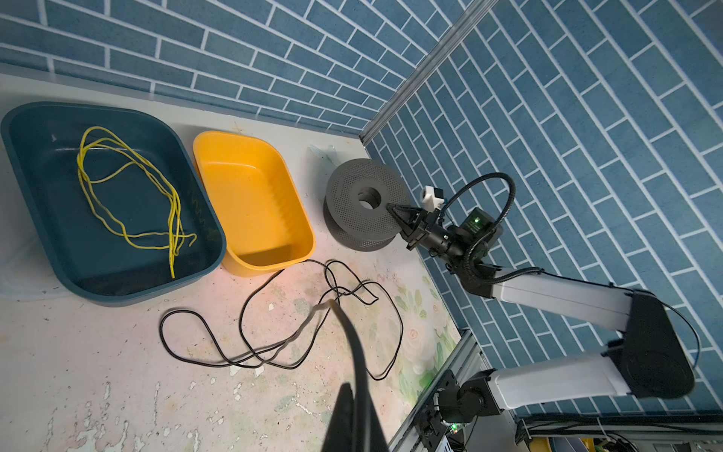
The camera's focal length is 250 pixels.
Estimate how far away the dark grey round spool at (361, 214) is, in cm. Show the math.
Actual size ~ 21.3 cm
Edge pixels: (351, 248), (378, 162)
Size in pixels = sqrt((378 - 351)**2 + (248 - 162)**2) = 90 px
Distance from the camera = focal length * actual size / size in pixels = 250 * 21.3 / 90 = 59.2 cm
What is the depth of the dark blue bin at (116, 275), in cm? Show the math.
Actual size ~ 25.6 cm
Edge pixels: (80, 104), (155, 296)
Size in pixels = sqrt((155 - 80)**2 + (296 - 104)**2) = 206 px
Distance from the camera = focal length * actual size / size in pixels = 250 * 25.6 / 206 = 31.1 cm
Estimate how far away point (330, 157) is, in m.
0.737
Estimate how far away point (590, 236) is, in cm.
59.9
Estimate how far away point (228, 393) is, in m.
0.349
